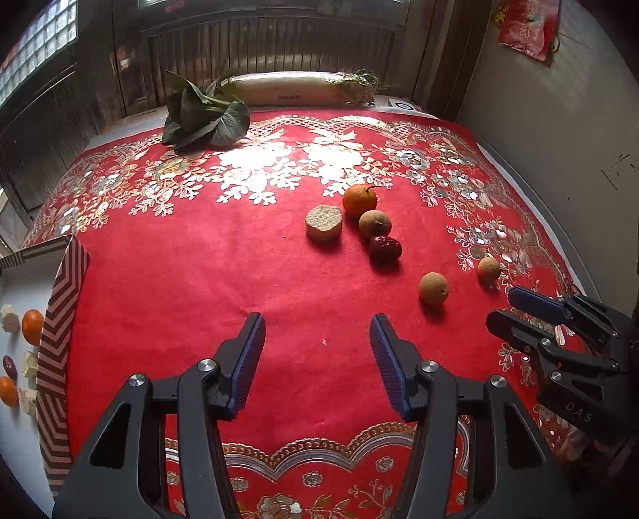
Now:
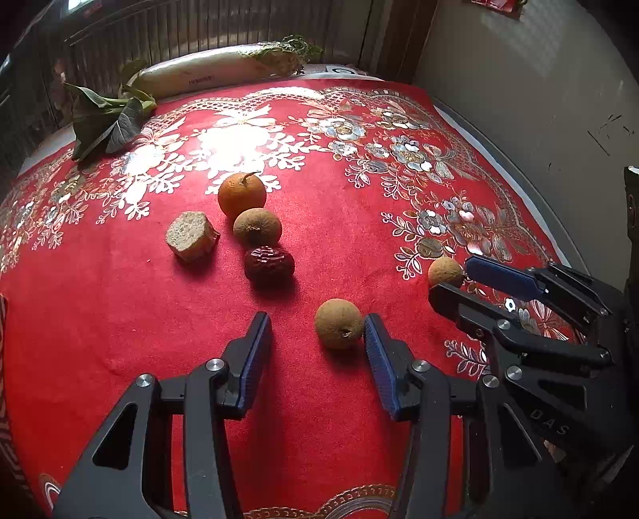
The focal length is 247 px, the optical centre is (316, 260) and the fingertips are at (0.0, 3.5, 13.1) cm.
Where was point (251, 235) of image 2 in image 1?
[375, 227]
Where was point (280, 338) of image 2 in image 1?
[394, 296]
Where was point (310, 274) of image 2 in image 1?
[407, 259]
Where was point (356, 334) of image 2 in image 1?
[444, 293]
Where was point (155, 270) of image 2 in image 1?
[292, 244]
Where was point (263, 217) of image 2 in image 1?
[383, 216]
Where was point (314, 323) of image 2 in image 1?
[416, 288]
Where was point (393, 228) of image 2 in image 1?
[454, 237]
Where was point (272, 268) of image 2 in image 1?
[391, 249]
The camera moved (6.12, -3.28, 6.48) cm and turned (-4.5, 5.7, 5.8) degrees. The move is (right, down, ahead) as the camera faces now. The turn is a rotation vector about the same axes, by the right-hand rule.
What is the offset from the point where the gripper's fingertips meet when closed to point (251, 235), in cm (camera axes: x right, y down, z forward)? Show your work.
In image 1: (375, 227)
Lens distortion: small
With the camera's turn undone = (375, 227) rotated by (4.5, -5.7, -5.8) degrees = (346, 203)
Shift in x = 346 - 251 = 95 px
Pixels from centre = 346 - 316 = 30 px
Depth = (focal length × move right - pixels from centre × move ahead) / shift = (247 × 6.12 - 30 × 6.48) / 95 = (1511.64 - 194.4) / 95 = 1317.24 / 95 = 13.9 cm
Right of the camera ≈ -3.8 cm
Down from the camera ≈ -1.5 cm
Offset = (right, down, depth) - fingertips = (-3.8, -1.5, 13.9) - (0.0, 3.5, 13.1) = (-3.8, -5.0, 0.8) cm
Is that point where the fingertips would close? no
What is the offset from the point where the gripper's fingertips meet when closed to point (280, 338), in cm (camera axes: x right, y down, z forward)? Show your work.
In image 1: (394, 296)
Lens distortion: small
With the camera's turn undone = (394, 296) rotated by (4.5, -5.7, -5.8) degrees = (369, 269)
Shift in x = 369 - 280 = 89 px
Pixels from centre = 369 - 316 = 53 px
Depth = (focal length × move right - pixels from centre × move ahead) / shift = (247 × 6.12 - 53 × 6.48) / 89 = (1511.64 - 343.44) / 89 = 1168.2 / 89 = 13.1 cm
Right of the camera ≈ -2.0 cm
Down from the camera ≈ 4.3 cm
Offset = (right, down, depth) - fingertips = (-2.0, 4.3, 13.1) - (0.0, 3.5, 13.1) = (-2.0, 0.8, 0.0) cm
Is that point where the fingertips would close? yes
